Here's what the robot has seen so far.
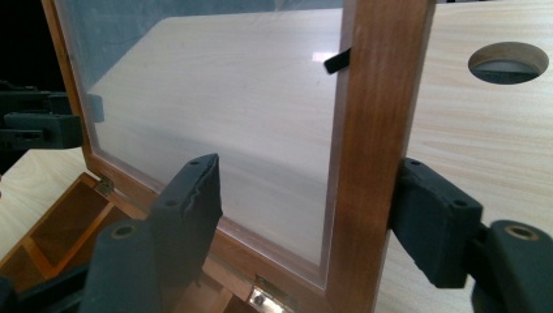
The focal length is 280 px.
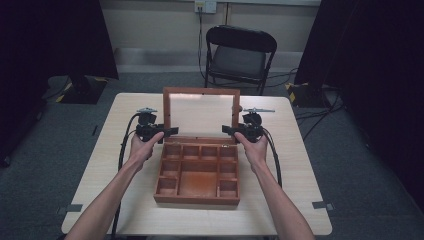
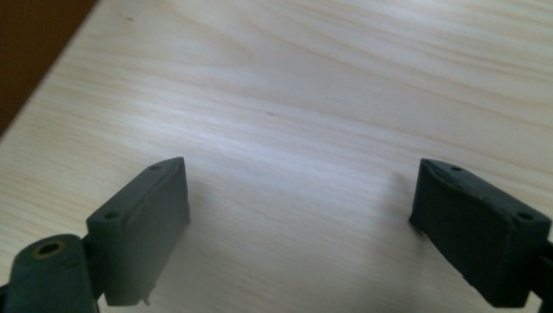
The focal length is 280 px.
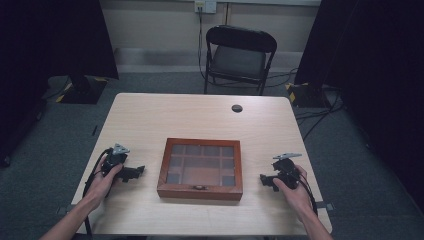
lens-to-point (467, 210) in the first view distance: 6.4 cm
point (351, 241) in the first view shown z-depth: 8.3 cm
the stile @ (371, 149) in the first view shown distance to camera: 7.2 cm
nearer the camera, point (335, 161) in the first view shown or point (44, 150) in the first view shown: Point (335, 161) in the first view shown
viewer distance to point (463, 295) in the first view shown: 15.2 cm
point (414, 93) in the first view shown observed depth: 6.5 cm
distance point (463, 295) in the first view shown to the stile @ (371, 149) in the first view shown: 13.5 cm
